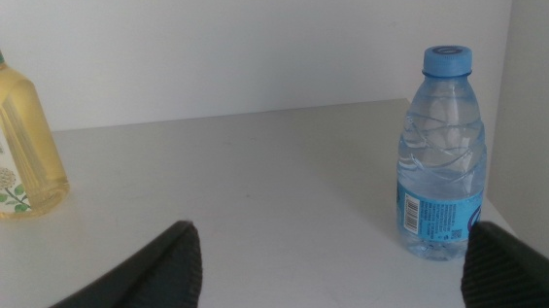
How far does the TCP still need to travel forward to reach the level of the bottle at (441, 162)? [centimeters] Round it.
19 centimeters
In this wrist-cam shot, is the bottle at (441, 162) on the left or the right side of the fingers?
right
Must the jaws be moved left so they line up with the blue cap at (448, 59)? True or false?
false
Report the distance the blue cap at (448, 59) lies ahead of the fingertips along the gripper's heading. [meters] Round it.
0.20 meters
